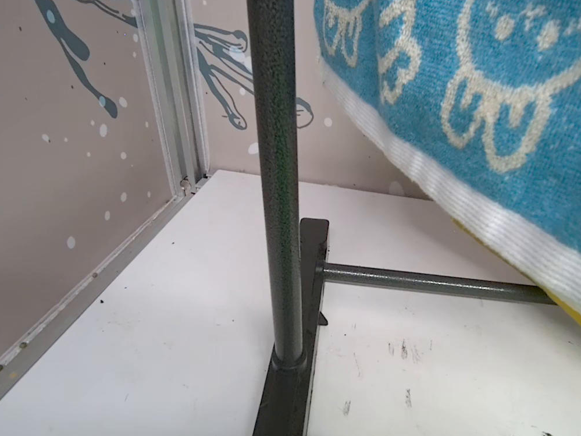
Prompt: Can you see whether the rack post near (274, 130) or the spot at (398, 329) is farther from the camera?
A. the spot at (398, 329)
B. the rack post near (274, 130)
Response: A

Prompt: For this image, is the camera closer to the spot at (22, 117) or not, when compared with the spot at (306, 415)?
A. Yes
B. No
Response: B

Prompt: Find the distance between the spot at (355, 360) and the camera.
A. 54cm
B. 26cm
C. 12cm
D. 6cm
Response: B

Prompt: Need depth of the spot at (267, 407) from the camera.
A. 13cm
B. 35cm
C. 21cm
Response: C

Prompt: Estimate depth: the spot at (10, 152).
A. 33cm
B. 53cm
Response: A

